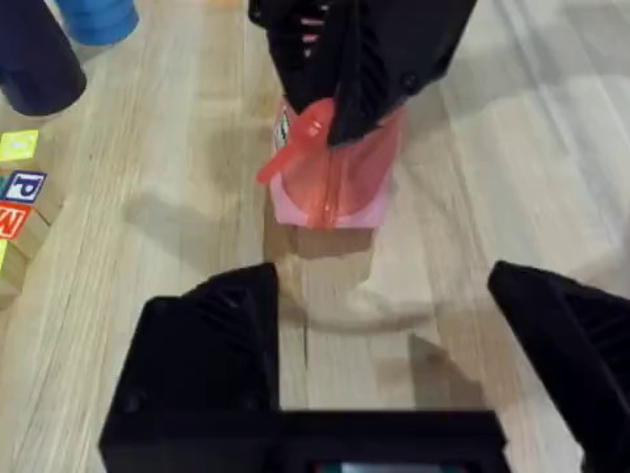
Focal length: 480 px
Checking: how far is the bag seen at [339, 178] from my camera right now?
10.7 inches
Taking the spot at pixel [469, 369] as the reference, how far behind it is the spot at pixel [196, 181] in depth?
2.8 inches
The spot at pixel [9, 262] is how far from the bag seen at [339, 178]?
9.6 inches
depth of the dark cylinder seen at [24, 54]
15.0 inches
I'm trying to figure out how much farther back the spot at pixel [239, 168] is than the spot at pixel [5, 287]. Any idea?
3.0 inches
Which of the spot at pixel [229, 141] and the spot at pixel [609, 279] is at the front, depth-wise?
The spot at pixel [609, 279]
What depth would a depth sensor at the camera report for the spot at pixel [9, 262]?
12.8 inches
